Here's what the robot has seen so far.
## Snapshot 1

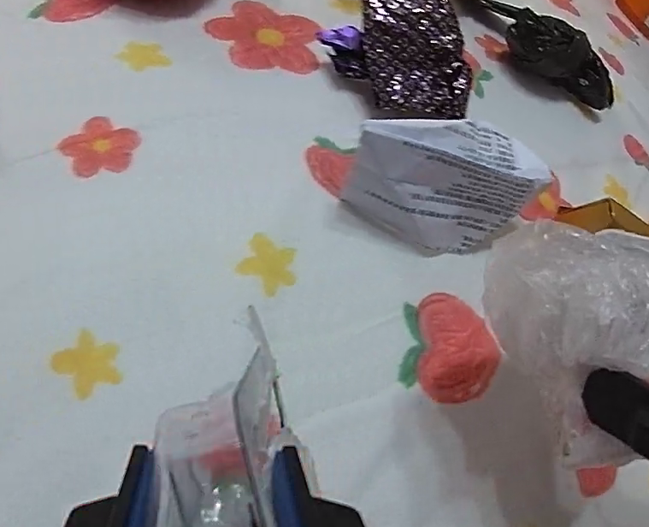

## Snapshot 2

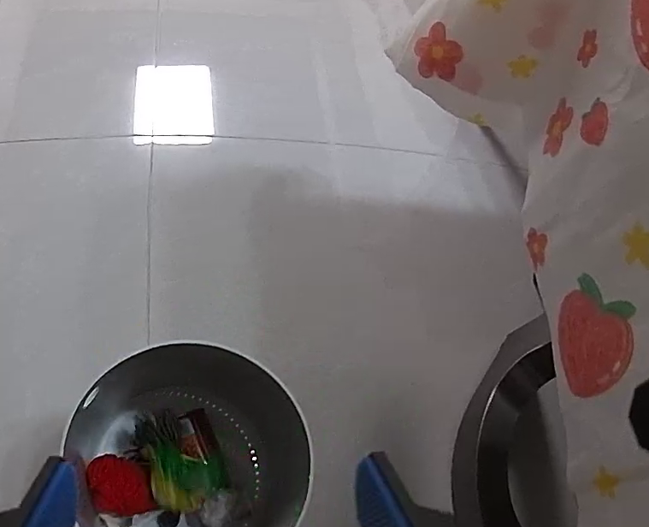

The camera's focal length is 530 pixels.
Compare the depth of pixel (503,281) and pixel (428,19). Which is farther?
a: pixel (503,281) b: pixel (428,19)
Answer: a
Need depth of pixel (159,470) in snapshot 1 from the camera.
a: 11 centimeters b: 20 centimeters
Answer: a
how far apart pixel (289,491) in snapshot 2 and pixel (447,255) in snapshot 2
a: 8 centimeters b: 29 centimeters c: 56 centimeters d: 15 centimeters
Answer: c
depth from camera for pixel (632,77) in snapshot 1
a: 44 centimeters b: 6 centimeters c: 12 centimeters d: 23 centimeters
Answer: a
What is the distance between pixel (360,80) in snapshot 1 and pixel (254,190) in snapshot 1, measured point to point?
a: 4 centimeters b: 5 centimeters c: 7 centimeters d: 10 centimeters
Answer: d
